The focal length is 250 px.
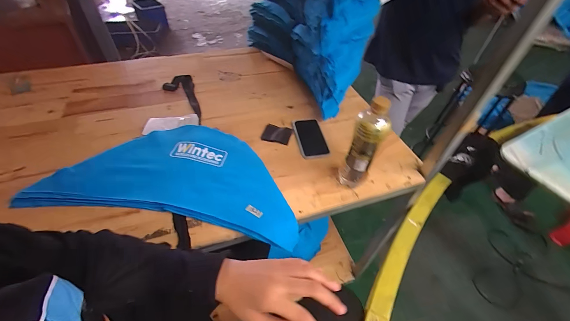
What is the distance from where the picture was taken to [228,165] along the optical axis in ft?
1.899

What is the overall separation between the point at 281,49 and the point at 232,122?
1.320 feet

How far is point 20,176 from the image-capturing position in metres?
0.550

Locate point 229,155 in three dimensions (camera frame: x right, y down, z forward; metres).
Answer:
(-0.132, -0.012, 0.604)

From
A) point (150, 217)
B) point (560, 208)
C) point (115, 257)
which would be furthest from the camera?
point (560, 208)

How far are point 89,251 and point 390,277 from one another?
55.5 cm

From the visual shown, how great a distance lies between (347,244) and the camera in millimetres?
1343

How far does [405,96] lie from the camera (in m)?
1.145

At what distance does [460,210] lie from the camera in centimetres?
133.0

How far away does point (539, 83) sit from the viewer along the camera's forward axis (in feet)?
6.410

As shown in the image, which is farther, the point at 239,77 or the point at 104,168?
the point at 239,77

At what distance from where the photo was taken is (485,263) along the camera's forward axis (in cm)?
126.6

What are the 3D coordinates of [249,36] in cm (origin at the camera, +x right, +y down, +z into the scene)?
(-14.3, -49.1, 100.7)

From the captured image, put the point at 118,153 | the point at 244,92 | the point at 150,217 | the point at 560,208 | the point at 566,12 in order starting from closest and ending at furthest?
the point at 150,217 < the point at 118,153 < the point at 244,92 < the point at 566,12 < the point at 560,208

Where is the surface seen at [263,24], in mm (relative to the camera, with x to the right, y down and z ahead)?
(-80, -504, 942)

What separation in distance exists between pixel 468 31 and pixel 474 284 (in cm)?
111.8

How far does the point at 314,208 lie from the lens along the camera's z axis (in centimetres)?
55.0

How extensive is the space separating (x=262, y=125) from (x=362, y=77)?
80.9cm

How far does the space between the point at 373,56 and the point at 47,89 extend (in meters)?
1.267

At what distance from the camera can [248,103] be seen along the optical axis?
0.772 m

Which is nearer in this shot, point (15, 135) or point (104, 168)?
point (104, 168)

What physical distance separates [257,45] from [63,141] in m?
0.717

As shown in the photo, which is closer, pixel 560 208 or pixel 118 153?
pixel 118 153
